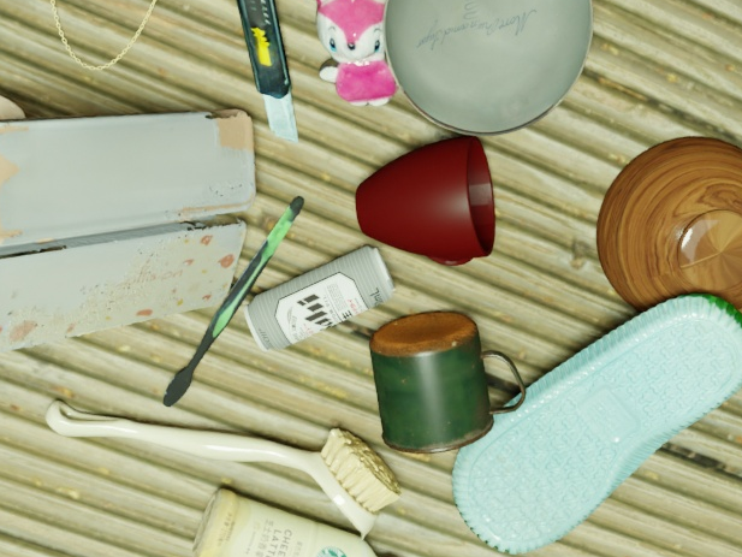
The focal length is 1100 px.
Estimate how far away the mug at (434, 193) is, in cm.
79.9
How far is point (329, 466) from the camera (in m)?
0.800
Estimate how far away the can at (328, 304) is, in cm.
81.3
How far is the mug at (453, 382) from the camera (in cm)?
81.3
